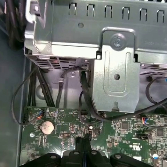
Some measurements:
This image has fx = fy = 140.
- depth reading for the round silver battery located at (47, 127): 20.7 centimetres.
- closest to lens, the point at (96, 49) or the point at (18, 85): The point at (96, 49).
- camera proximity the point at (113, 91) vs the point at (63, 101): The point at (113, 91).
- camera-to-point at (96, 92) distance: 14.1 centimetres.
- lens-to-point at (38, 78) distance: 22.3 centimetres.
- range to the point at (115, 61): 14.5 centimetres.
